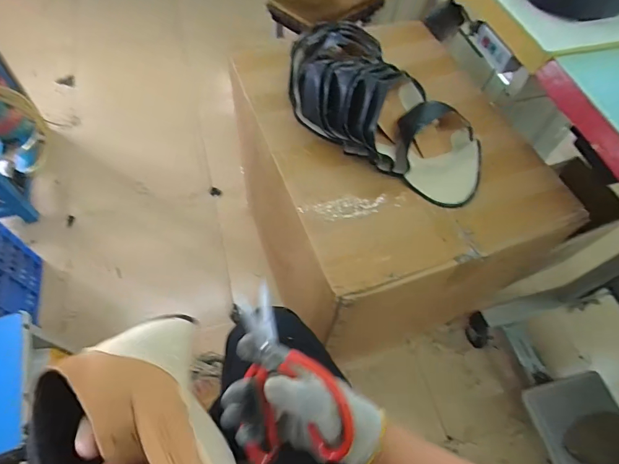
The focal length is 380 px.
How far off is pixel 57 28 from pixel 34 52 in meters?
0.205

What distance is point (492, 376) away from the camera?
111.6 centimetres

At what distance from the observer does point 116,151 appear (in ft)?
4.773

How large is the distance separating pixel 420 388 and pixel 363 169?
72.6 cm

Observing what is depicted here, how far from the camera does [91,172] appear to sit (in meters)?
1.387

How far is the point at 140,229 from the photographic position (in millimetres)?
1277

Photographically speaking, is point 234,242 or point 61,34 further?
point 61,34

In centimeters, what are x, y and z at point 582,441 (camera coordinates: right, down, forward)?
(68.0, 52.1, 93.7)

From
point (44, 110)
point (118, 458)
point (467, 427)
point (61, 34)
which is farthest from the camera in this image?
point (61, 34)

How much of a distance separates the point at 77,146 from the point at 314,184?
1211mm

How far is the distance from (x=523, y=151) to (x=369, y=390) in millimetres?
726

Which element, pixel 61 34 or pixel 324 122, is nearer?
pixel 324 122

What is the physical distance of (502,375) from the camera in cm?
110.1

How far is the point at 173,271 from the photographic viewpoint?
120.5cm

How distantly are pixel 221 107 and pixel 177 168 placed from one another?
0.327 metres

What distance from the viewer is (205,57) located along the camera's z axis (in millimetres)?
1770

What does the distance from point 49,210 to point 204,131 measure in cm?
61.4

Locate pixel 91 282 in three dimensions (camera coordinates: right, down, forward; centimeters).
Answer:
(-67.6, 15.6, 116.7)

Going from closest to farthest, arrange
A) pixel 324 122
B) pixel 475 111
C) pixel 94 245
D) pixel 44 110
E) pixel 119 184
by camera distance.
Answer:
pixel 324 122
pixel 475 111
pixel 94 245
pixel 119 184
pixel 44 110

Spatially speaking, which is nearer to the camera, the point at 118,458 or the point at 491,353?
the point at 118,458

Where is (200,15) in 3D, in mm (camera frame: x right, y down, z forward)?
(-583, -1157, 2008)

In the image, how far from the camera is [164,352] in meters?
0.275

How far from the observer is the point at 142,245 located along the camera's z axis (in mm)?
1241
